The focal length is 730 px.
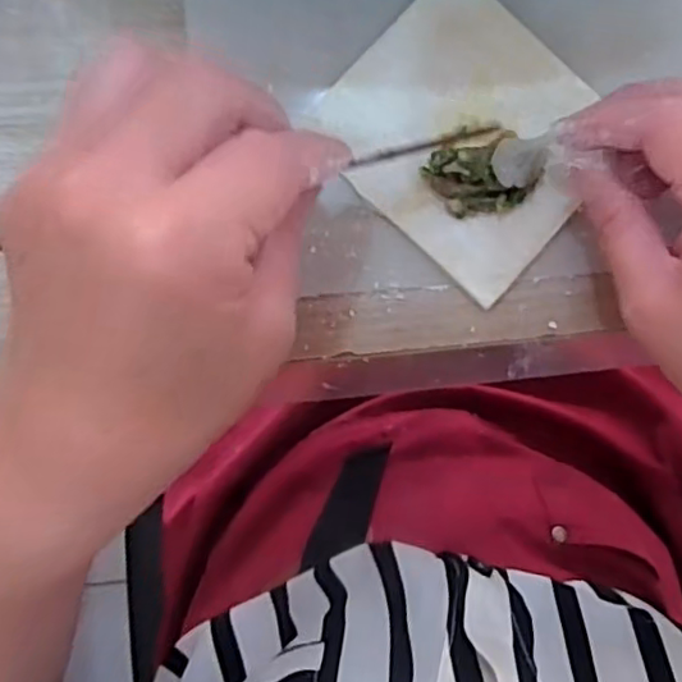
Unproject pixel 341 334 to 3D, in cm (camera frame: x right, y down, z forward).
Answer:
(0.2, -0.3, 28.1)

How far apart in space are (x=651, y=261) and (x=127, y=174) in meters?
0.15

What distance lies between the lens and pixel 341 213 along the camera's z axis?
0.28 meters

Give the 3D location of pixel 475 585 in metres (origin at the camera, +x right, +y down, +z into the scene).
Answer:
(0.057, 0.100, 0.302)

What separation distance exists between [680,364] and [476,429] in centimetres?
26.9

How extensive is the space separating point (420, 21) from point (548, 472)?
275mm

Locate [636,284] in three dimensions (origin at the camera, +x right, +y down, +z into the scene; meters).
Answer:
(0.096, -0.018, 0.220)

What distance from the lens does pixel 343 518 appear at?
16.23 inches

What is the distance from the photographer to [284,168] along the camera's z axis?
19.6cm

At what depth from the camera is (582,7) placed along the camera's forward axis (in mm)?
270

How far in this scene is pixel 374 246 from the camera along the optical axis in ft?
0.92

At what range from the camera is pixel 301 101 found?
275mm

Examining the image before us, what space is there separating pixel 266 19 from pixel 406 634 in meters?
0.24

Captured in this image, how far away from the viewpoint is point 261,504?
49.0cm

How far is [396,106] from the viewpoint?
0.28 meters

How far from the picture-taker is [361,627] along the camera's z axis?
1.018ft

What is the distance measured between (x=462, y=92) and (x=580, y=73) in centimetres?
4.8

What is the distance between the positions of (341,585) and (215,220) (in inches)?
8.28
